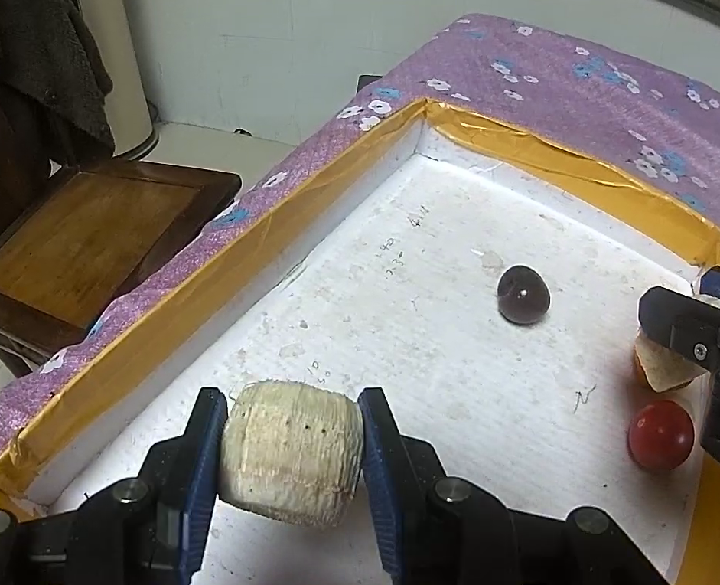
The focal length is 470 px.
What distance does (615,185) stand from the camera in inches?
9.56

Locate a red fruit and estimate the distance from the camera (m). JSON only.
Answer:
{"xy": [660, 435], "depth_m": 0.150}

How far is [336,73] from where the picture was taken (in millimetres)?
1397

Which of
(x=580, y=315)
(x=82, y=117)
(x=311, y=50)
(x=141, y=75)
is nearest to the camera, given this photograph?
(x=580, y=315)

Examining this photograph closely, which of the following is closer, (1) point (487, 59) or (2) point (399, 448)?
(2) point (399, 448)

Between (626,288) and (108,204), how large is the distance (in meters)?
0.751

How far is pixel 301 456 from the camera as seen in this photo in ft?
0.304

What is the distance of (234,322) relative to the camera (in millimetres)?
194

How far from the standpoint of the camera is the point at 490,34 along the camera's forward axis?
51.5 cm

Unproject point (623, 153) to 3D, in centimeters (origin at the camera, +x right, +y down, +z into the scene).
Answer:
(22.7, -11.2, 34.2)

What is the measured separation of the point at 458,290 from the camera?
0.721 feet

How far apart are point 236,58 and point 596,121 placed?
144.7 centimetres

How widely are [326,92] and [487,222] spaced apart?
4.484ft

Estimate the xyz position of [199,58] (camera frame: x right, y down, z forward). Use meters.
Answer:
(-0.579, -0.880, 1.540)

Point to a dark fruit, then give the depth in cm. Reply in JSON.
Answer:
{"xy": [522, 295], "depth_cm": 19.9}

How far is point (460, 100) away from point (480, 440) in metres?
0.290

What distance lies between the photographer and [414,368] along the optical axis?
189 mm

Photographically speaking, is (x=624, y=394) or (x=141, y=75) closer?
(x=624, y=394)

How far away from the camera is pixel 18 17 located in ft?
1.686

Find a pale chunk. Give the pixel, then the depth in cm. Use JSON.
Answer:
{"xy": [291, 463], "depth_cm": 9.2}
